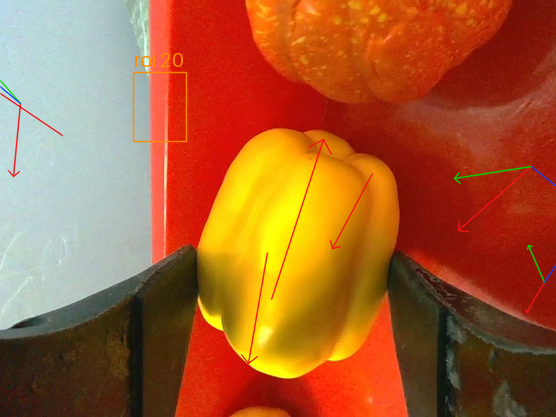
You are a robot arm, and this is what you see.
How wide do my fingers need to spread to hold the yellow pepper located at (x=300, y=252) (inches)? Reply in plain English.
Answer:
The yellow pepper located at (x=300, y=252): about 2.6 inches.
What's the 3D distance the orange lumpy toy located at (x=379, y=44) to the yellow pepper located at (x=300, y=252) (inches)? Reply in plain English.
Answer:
Close to 2.3 inches.
